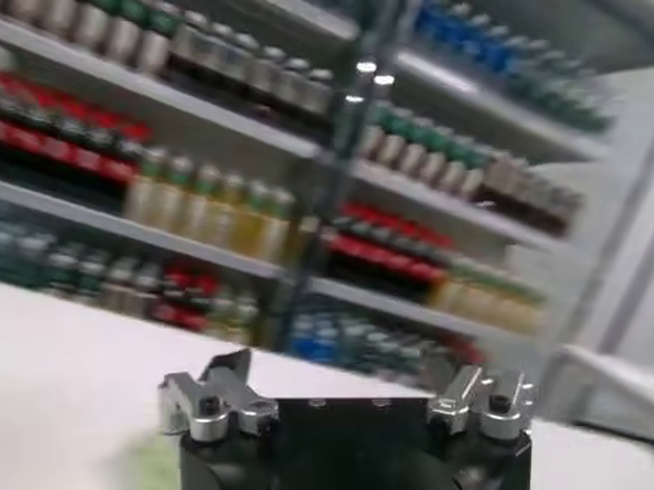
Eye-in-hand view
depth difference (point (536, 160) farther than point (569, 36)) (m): 0.25
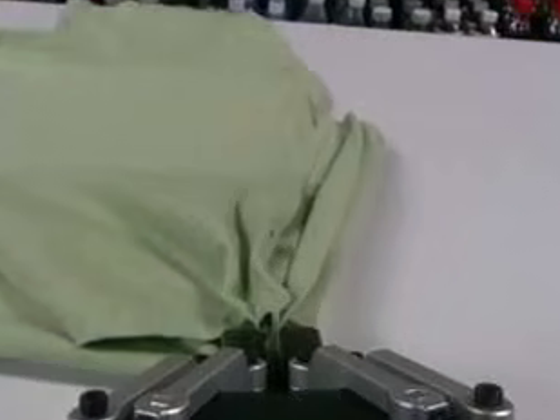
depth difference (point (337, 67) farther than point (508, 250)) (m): 0.16
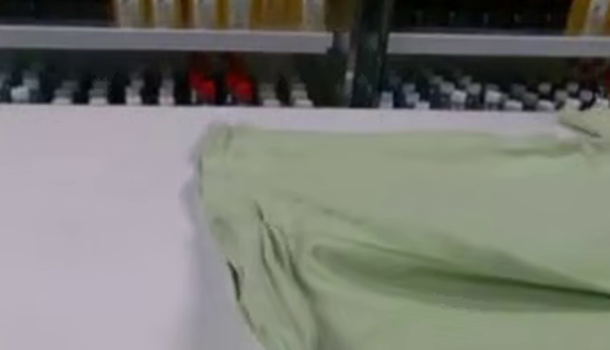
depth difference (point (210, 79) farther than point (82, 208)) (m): 0.94
